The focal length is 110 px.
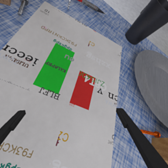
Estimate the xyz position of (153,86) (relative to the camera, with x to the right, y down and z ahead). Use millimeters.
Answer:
(169, 6, 279)

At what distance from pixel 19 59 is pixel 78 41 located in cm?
12.1

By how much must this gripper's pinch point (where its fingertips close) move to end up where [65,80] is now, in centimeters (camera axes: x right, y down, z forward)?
(-1.8, -3.2, 7.8)

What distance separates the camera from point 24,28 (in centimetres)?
19.5

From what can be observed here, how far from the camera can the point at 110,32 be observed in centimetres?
30.2

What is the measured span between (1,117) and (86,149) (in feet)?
0.379

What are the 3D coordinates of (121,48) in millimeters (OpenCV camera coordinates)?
(96, -92, 294)

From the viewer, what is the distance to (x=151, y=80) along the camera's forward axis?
0.934 ft

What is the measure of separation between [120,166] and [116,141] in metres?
0.033

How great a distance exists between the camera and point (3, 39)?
0.171 m

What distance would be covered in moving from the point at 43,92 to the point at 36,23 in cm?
13.9

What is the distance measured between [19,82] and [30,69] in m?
0.027

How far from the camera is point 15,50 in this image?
0.564 ft

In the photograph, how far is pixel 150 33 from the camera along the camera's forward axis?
0.944ft

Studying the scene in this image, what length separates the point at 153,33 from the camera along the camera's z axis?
1956 millimetres

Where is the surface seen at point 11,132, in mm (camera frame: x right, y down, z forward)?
(-85, 57, 130)

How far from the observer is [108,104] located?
20.5cm

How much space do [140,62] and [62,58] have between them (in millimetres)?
195

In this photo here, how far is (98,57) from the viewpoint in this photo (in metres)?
0.245
